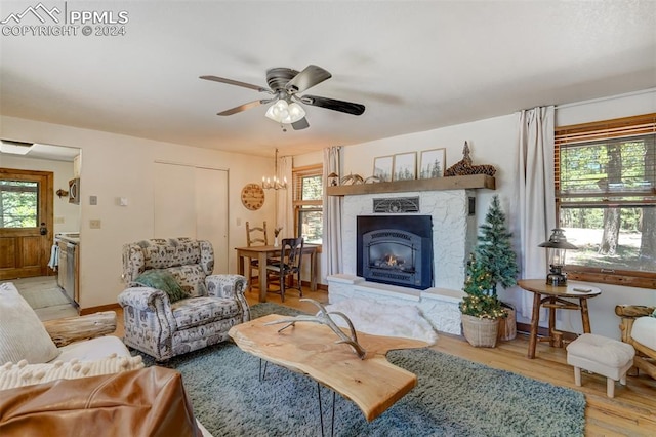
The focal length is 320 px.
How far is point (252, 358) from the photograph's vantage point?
284cm

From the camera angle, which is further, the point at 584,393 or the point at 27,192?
the point at 27,192

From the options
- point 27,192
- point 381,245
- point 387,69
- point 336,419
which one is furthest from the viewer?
point 27,192

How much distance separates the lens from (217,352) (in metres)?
2.99

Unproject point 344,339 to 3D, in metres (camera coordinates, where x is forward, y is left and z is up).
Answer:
(1.94, -0.10, -0.72)

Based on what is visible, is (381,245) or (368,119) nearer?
(368,119)

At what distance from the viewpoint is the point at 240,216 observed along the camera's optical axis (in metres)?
5.88

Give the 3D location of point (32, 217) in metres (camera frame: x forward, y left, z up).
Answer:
(6.47, 5.90, 0.01)

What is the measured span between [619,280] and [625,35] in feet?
7.16

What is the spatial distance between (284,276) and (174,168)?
2.40m

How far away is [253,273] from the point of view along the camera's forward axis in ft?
20.1

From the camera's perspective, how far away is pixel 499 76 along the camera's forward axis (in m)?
2.61

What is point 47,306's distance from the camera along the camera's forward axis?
178 inches

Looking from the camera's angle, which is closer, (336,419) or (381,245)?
(336,419)

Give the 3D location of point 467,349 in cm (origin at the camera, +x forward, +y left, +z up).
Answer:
(312, -135, -126)

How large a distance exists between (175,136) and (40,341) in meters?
3.50

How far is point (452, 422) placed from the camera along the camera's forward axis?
198 centimetres

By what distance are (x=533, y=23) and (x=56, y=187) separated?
8251mm

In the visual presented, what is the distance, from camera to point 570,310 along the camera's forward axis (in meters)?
3.20

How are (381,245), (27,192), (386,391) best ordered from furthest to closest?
1. (27,192)
2. (381,245)
3. (386,391)

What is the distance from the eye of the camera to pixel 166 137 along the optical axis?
4.65 metres

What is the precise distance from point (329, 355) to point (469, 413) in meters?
1.00

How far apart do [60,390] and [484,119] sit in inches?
167
